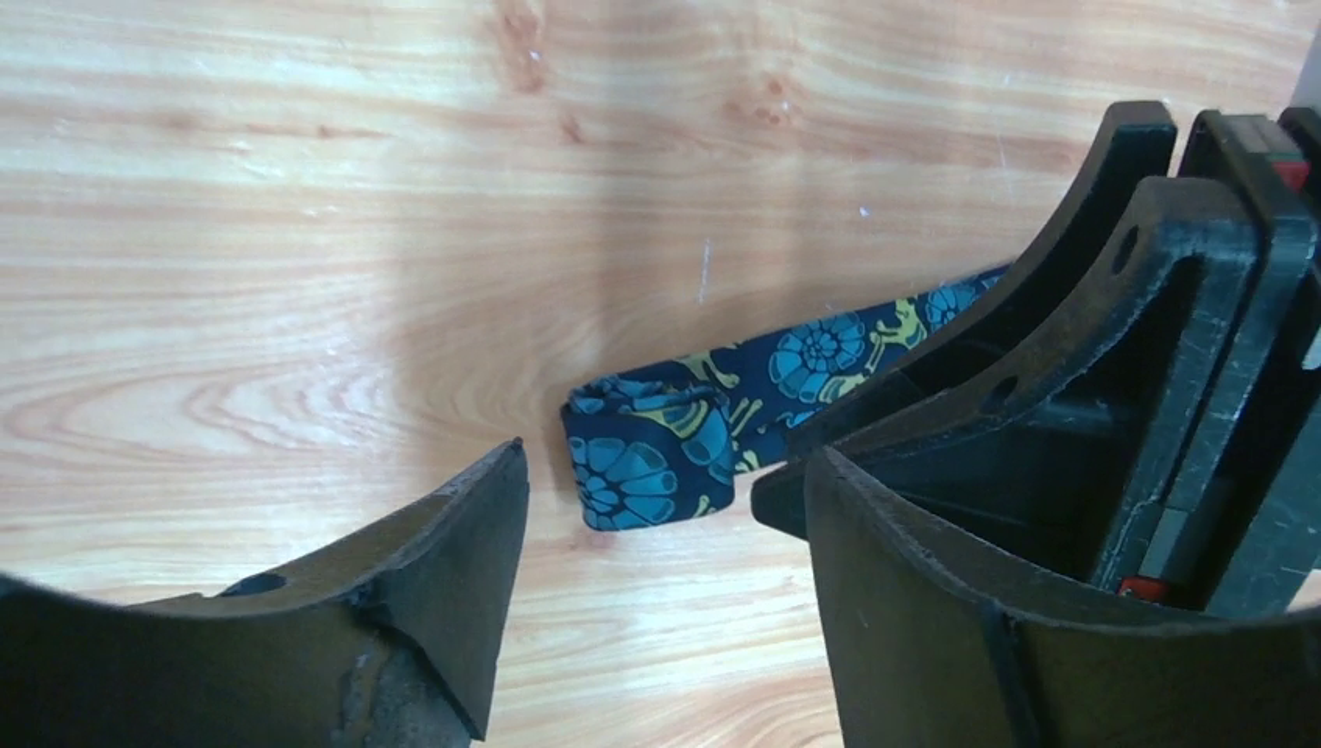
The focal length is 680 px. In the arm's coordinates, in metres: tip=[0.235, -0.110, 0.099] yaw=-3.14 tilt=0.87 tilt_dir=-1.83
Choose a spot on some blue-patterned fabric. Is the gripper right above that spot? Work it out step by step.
Blue-patterned fabric: pixel (681, 421)
Where the gripper would land: (607, 424)
Error right in the image ≈ 0.022 m
Error up in the image ≈ 0.001 m
Image right, in the arm's axes = (cos(yaw), sin(yaw)) = (cos(-3.14), sin(-3.14)) = (-1.000, -0.002)
Image up, in the arm's axes = (-sin(yaw), cos(yaw)) = (0.002, -1.000)
Move = error right × image right + error up × image up = 0.022 × (-1.000, -0.002) + 0.001 × (0.002, -1.000) = (-0.022, -0.001) m
Goal = tip + move = (0.235, -0.110) + (-0.022, -0.001) = (0.213, -0.111) m
Distance to move = √((-0.022)² + (-0.001)²) = 0.022 m
Lined up (within 0.02 m)? 0.022 ≥ 0.02, so no
